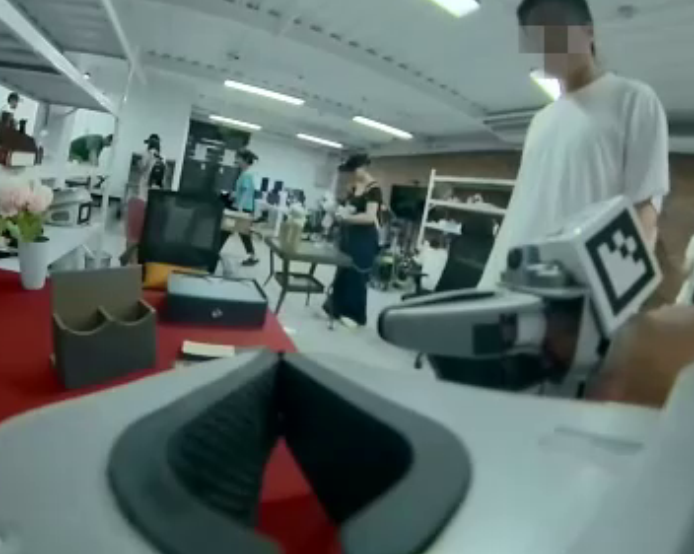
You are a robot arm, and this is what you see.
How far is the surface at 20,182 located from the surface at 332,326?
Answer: 2.51 m
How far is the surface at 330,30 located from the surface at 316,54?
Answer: 0.57 m
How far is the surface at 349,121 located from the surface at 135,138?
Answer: 3.72 m
